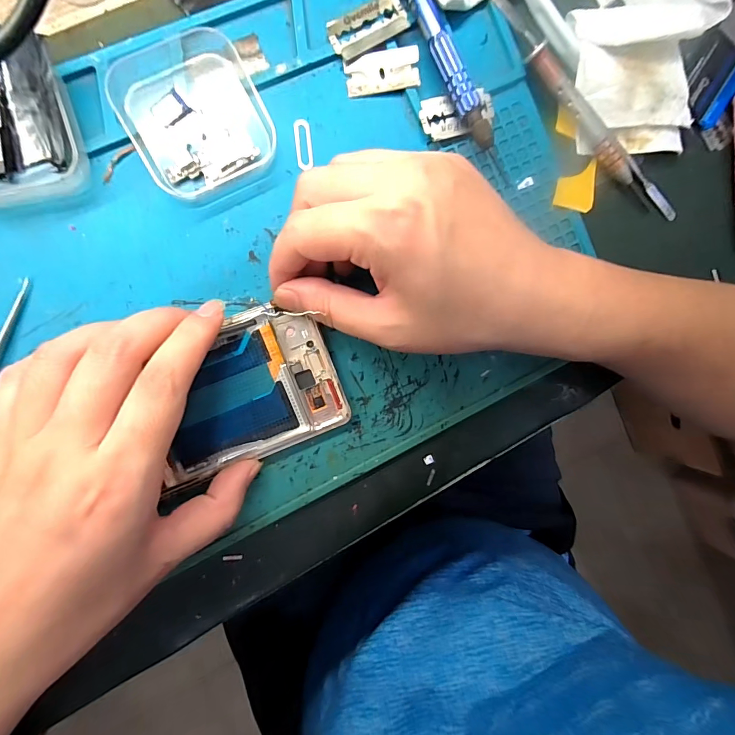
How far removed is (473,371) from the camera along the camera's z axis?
0.23 meters

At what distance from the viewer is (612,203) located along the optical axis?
0.24m

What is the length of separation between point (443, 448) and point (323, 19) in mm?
241

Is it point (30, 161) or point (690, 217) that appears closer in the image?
point (30, 161)

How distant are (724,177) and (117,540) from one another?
385 millimetres

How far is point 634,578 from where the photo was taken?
1134 mm

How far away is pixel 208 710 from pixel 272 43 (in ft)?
4.56

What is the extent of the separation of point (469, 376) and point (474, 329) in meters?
0.07

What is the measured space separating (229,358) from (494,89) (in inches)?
8.32

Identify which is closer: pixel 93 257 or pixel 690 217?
pixel 93 257

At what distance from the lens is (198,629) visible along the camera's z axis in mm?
217

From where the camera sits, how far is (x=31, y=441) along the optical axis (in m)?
0.15

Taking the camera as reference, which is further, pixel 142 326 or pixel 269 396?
pixel 269 396

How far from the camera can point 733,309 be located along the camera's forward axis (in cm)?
18.9

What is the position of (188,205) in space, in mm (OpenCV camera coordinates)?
(-93, -84, 204)

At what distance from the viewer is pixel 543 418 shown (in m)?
0.24

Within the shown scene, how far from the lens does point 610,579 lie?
117.3 cm

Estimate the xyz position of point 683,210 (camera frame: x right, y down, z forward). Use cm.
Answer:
(20.1, -10.0, 25.0)

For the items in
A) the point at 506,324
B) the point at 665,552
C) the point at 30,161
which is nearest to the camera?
the point at 506,324

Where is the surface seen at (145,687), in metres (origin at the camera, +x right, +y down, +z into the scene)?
(-0.566, 0.817, 1.005)

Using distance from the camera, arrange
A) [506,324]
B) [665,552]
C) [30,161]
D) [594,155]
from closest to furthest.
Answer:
[506,324], [30,161], [594,155], [665,552]

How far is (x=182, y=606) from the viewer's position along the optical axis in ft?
0.70

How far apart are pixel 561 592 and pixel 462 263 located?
0.33 metres
